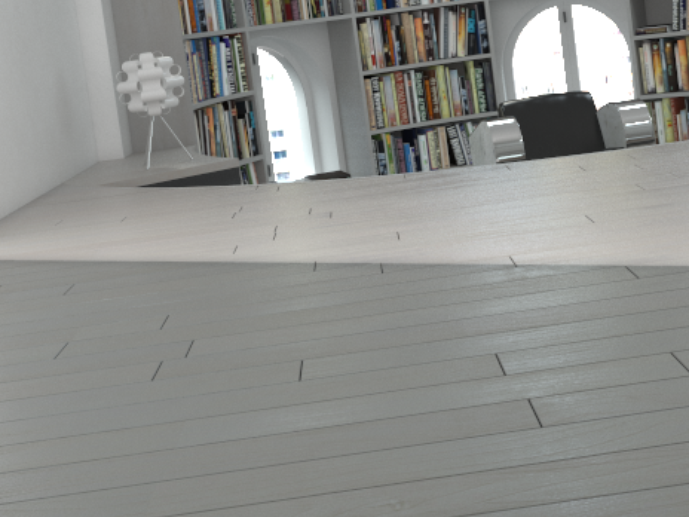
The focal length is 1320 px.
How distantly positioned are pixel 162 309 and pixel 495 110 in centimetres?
619

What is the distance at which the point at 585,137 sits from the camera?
272 inches

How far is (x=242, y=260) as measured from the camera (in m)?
3.33

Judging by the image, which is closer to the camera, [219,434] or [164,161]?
[219,434]

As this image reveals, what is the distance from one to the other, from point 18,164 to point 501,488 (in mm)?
3989

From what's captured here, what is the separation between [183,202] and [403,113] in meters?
4.21

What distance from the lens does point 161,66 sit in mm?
5984

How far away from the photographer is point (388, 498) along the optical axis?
1.60m

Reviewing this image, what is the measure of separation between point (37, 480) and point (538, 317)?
0.92m

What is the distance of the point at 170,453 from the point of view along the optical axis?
6.18 feet

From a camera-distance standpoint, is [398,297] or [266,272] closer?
[398,297]

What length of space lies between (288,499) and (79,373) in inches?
34.6

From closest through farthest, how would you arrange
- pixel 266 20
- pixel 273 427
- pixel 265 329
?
pixel 273 427 < pixel 265 329 < pixel 266 20

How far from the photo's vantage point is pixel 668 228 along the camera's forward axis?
298 cm

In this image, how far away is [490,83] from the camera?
876 cm

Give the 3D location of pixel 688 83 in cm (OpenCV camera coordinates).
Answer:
(222, -112, 833)

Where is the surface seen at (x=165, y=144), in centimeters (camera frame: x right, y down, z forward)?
(-95, -61, 705)

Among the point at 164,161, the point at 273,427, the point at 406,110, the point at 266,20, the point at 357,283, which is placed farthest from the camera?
the point at 406,110

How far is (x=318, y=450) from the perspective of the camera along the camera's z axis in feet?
5.91

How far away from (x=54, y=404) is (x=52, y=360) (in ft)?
1.08

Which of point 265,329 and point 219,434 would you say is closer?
point 219,434

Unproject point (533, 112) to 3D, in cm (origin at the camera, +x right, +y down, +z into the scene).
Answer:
(101, -78, 696)

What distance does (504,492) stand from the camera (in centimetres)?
156
